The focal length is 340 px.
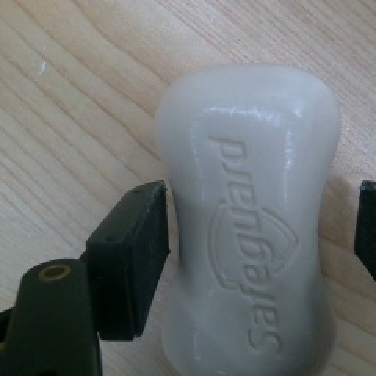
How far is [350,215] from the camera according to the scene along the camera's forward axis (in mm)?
106

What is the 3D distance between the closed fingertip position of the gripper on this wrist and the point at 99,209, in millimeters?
56

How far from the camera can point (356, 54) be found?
0.334 ft

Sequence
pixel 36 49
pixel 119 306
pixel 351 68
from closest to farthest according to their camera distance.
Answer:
pixel 119 306, pixel 351 68, pixel 36 49

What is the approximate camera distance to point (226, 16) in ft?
0.357

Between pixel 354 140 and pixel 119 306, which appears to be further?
pixel 354 140

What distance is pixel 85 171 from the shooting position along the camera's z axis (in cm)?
12.3

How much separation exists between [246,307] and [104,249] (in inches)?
1.28

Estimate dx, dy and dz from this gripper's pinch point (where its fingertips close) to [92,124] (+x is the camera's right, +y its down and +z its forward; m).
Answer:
(-0.056, -0.028, 0.011)

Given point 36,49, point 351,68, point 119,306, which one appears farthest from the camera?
point 36,49

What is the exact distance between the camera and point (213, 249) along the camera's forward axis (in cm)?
7.5

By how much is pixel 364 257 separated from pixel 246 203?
4.1 centimetres

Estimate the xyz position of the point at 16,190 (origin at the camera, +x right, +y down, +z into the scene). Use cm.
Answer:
(-5.9, 0.1, 12.8)

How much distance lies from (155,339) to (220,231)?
6.9 cm

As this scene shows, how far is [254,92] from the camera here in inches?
2.80

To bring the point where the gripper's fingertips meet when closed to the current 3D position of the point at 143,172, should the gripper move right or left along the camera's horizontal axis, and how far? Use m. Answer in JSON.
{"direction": "left", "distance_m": 0.039}

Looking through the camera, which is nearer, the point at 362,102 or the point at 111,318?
the point at 111,318

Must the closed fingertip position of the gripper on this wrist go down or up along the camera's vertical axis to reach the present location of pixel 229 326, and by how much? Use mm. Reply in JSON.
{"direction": "down", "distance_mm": 24}

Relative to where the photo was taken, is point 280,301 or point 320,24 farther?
point 320,24

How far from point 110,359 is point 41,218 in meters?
0.056

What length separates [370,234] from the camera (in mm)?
81

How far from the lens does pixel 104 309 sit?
0.069m

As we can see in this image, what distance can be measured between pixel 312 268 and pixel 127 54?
0.089m

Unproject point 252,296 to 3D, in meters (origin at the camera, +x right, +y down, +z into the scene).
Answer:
(0.014, 0.024, 0.073)

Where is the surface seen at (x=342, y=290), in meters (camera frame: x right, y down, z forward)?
(0.052, 0.035, 0.109)

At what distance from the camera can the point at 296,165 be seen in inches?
2.77

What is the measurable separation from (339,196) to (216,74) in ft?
0.196
